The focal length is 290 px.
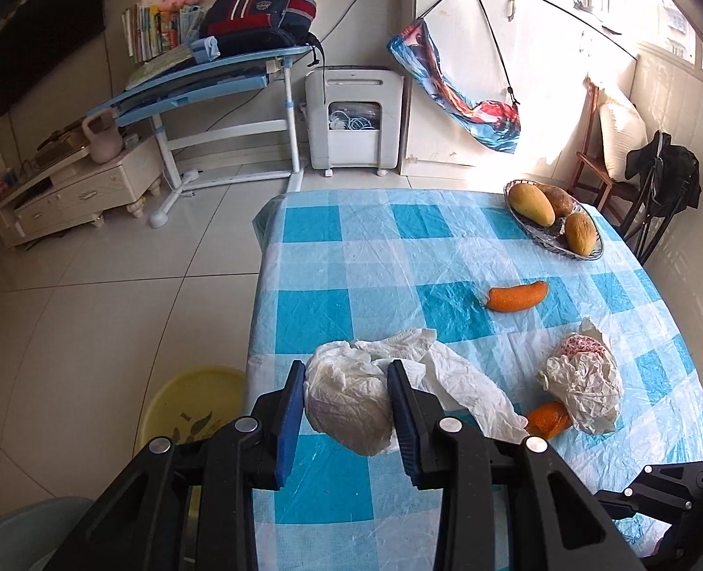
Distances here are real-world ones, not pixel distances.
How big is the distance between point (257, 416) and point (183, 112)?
1.512 m

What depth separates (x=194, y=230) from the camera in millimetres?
990

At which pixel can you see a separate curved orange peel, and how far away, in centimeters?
[518,295], 21.7 centimeters

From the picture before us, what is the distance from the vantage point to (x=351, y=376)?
113 millimetres

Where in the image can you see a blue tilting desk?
(202, 80)

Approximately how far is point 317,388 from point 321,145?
44.86 inches

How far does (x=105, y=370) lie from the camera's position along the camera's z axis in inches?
23.59

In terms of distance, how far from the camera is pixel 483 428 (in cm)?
14.4

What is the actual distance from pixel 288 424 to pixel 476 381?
125 mm

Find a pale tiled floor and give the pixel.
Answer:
(82, 295)

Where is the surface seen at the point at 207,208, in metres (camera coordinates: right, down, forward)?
(-0.587, -0.319, 1.081)

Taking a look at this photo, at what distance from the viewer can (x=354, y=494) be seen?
137 millimetres

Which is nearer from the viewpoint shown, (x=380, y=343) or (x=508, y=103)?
(x=380, y=343)

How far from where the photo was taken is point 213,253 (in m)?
0.902

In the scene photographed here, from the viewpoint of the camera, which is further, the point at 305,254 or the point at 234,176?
the point at 234,176

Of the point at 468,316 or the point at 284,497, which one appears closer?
the point at 284,497

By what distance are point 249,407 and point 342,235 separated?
0.176 metres

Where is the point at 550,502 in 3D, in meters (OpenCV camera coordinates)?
(0.046, 0.048, 0.041)

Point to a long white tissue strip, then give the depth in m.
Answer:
(455,380), 0.161 m

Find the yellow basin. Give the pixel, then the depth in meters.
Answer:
[188, 405], 0.389 meters

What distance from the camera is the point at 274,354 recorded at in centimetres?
19.4

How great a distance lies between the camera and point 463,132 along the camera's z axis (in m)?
1.039

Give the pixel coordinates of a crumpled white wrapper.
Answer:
(582, 391)
